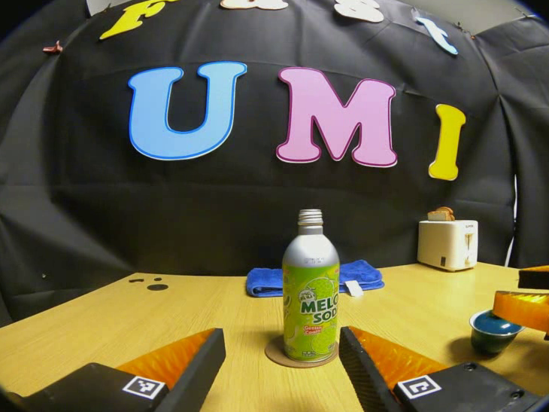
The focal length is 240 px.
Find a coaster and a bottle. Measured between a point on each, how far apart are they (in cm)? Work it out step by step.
Coaster: pixel (277, 354), depth ≈ 24.3 cm
Bottle: pixel (310, 291), depth ≈ 21.6 cm
Gap across the image ≈ 10.8 cm
Depth gap = 24.3 − 21.6 = 2.7 cm
Distance = √(gap across the image² + depth gap²) = √(10.8² + 2.7²) = 11.1 cm
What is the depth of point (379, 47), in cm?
53.0
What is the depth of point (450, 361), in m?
0.173
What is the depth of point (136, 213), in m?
0.533
